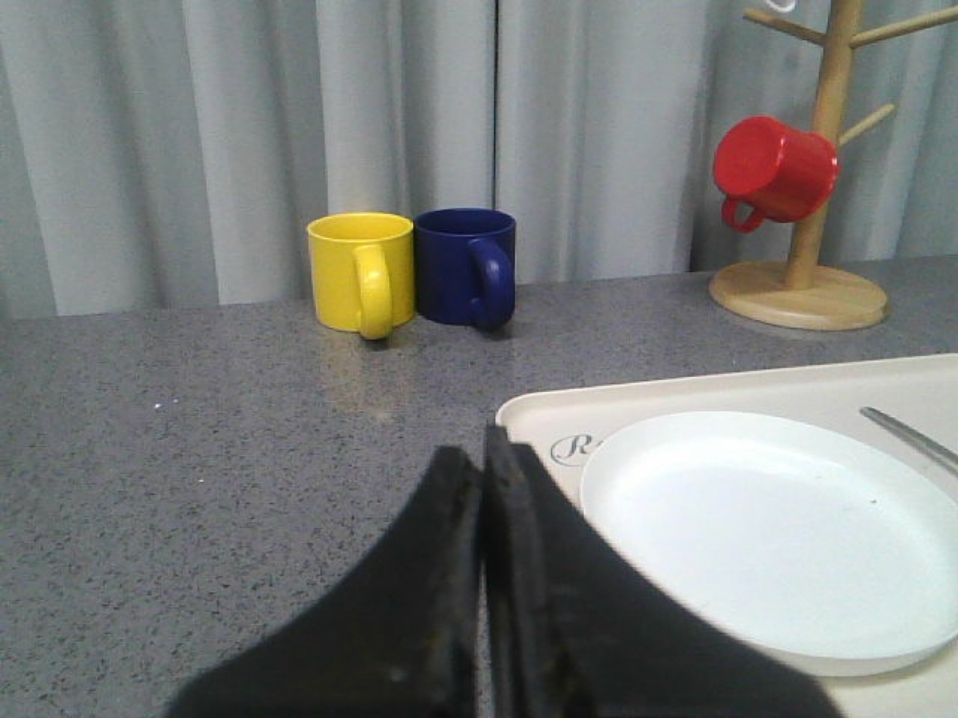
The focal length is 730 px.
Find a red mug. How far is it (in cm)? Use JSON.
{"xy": [776, 168], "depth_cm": 55.2}
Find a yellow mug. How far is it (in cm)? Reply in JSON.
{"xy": [361, 250], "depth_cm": 57.9}
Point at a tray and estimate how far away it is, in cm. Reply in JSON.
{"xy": [563, 425], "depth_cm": 47.5}
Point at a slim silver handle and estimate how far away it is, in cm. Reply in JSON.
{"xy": [913, 437], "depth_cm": 45.5}
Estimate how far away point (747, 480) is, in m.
0.419
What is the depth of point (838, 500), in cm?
39.9
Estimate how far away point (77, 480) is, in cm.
42.6
